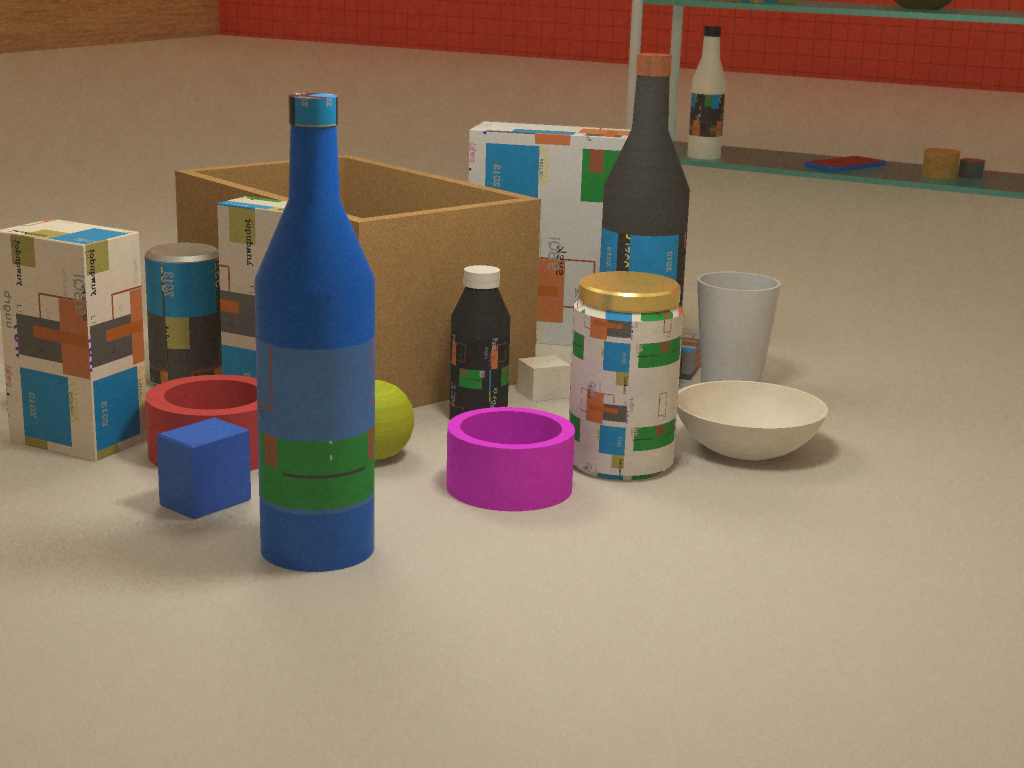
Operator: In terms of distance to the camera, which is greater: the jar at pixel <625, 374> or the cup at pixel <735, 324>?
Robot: The cup.
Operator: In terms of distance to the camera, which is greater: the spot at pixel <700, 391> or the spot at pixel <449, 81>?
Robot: The spot at pixel <449, 81>.
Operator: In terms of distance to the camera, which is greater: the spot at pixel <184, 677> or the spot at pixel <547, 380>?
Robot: The spot at pixel <547, 380>.
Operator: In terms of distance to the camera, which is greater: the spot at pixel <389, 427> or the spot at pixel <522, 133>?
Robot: The spot at pixel <522, 133>.
